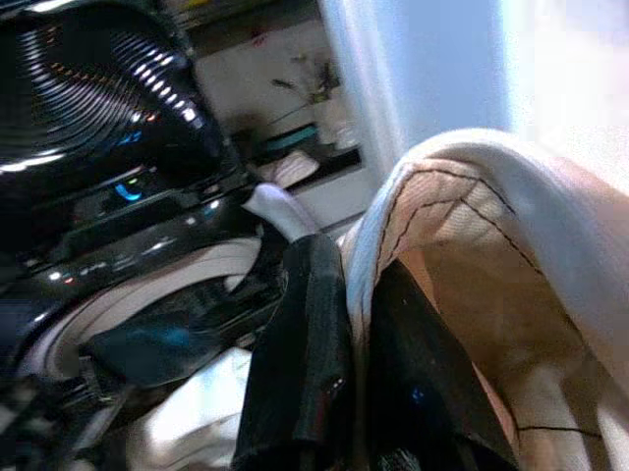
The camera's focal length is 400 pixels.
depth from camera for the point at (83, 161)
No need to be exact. Roughly 64 cm
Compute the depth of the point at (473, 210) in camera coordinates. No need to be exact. Roughly 8 cm
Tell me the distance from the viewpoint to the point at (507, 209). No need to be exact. Roughly 8 cm
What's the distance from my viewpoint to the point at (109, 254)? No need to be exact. Roughly 70 cm
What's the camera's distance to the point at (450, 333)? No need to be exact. Roughly 6 cm
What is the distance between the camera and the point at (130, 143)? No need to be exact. Roughly 65 cm
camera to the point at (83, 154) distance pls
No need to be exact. Roughly 64 cm
